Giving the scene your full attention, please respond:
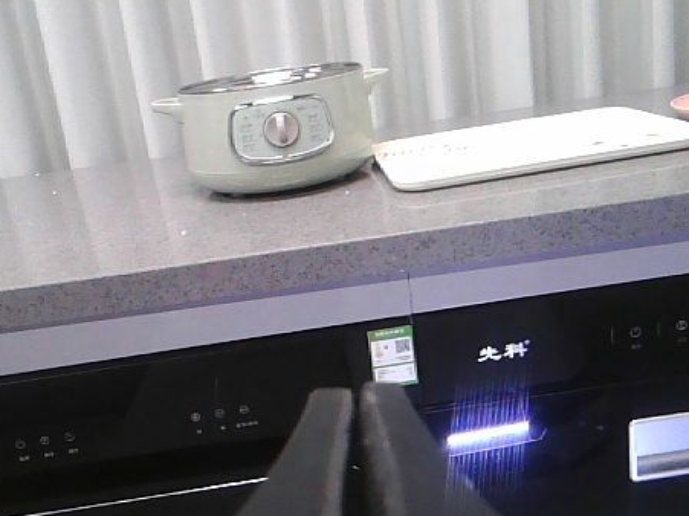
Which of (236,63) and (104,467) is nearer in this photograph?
(104,467)

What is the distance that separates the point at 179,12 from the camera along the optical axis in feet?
4.192

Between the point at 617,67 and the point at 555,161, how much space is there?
0.581 m

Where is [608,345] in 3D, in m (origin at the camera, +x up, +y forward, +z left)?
(-0.088, 0.762, -0.264)

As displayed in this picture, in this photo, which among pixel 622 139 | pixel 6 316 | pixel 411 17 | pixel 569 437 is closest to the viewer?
pixel 6 316

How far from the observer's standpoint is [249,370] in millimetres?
751

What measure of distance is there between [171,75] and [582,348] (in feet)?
2.838

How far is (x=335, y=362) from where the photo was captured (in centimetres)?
75.2

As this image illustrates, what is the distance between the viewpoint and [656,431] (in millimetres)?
796

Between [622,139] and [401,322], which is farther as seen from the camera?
[622,139]

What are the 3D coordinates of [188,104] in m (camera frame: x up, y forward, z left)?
(0.180, 0.891, 0.183)

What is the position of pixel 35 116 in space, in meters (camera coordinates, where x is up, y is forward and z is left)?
(0.247, 1.334, 0.538)

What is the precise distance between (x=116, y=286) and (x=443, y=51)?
77.5 centimetres

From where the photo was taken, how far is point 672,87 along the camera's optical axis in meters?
1.292

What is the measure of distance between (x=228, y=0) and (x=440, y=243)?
2.464ft

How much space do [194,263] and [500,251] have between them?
0.285 m

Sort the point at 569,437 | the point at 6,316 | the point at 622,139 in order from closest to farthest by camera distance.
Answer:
the point at 6,316
the point at 569,437
the point at 622,139

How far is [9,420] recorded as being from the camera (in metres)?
0.748

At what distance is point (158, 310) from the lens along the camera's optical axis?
2.362 ft

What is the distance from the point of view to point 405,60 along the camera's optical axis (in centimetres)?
130.7

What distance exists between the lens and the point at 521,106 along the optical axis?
4.285 feet

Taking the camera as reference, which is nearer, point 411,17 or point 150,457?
point 150,457

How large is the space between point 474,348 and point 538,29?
73.8 cm
